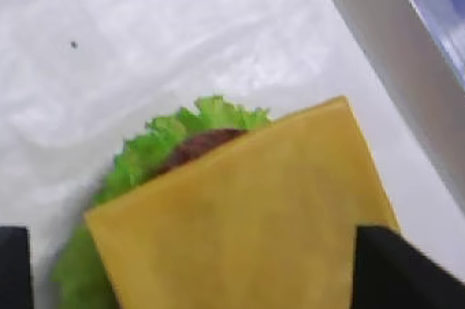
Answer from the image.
### Does the TCP fall short of the cheese after 3 cm along its heading?
Yes.

### Could you tell me how far to the left or right the cheese is from the fingers? In cm, please. Round it. Reply in plain English.
About 1 cm right, I think.

